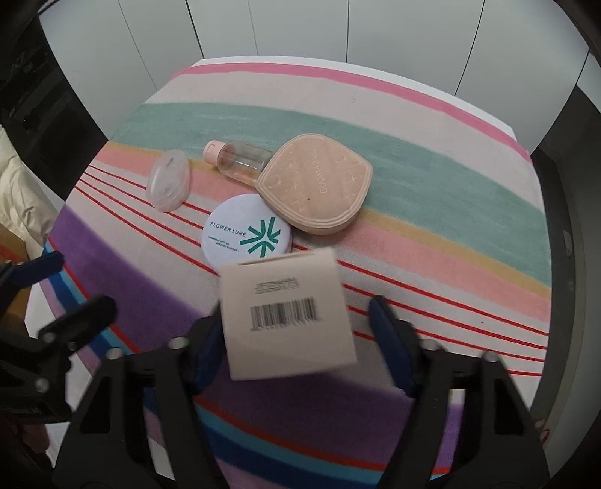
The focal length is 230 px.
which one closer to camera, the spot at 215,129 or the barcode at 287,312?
barcode at 287,312

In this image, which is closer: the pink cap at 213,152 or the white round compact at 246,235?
white round compact

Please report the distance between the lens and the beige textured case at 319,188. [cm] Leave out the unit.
12.7

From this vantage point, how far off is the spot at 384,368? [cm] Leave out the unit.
11.2

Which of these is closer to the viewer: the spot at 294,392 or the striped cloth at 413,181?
spot at 294,392

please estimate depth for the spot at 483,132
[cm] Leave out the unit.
19.3

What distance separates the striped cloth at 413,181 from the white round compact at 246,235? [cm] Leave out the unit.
13.2

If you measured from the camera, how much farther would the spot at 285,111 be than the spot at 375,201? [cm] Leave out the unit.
4.9

